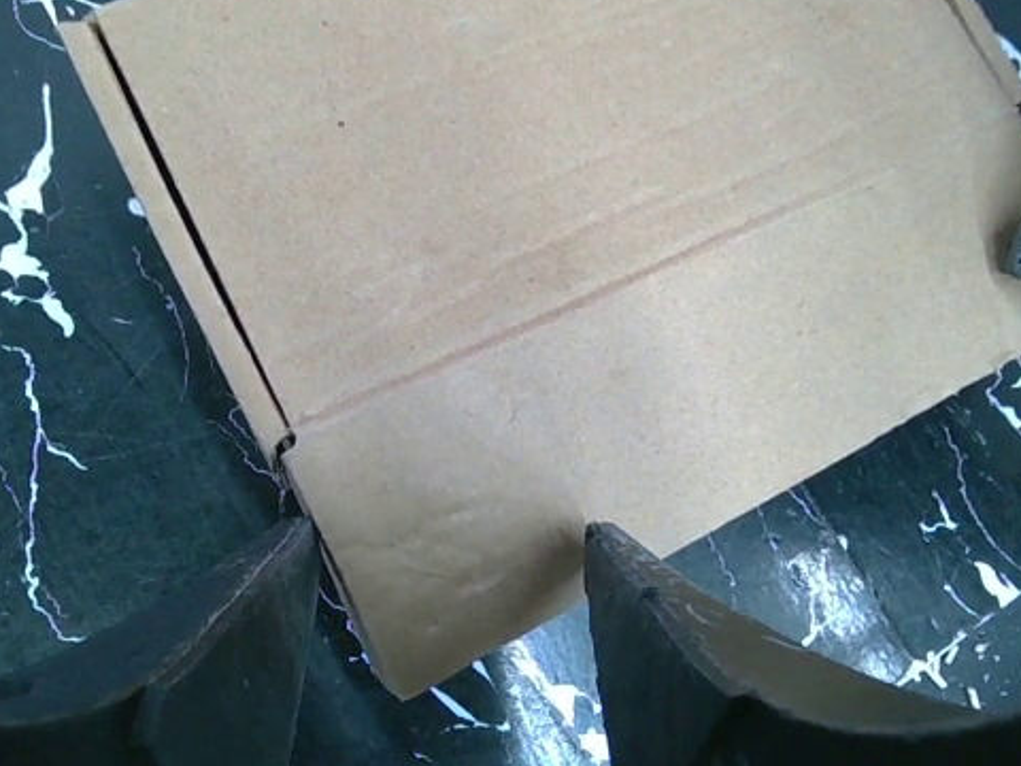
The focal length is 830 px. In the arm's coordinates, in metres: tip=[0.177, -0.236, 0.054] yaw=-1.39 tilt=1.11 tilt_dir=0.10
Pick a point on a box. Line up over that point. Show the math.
Box: at (562, 224)
Spot straight below the gripper: (447, 543)
Gap right in the picture ~ 0.020 m
Gap up in the picture ~ 0.060 m
Picture right, in the arm's axes = (cos(yaw), sin(yaw)) = (cos(-1.39), sin(-1.39)) = (0.180, -0.984)
Picture up, in the arm's axes = (-sin(yaw), cos(yaw)) = (0.984, 0.180)
Move = gap right * picture right + gap up * picture up = 0.020 * (0.180, -0.984) + 0.060 * (0.984, 0.180) = (0.063, -0.009) m
Target = tip + move = (0.177, -0.236) + (0.063, -0.009) = (0.240, -0.245) m
Length of the move = sqrt(0.063**2 + (-0.009)**2) = 0.064 m
Already lined up (within 0.02 m)? 0.064 >= 0.02, so no
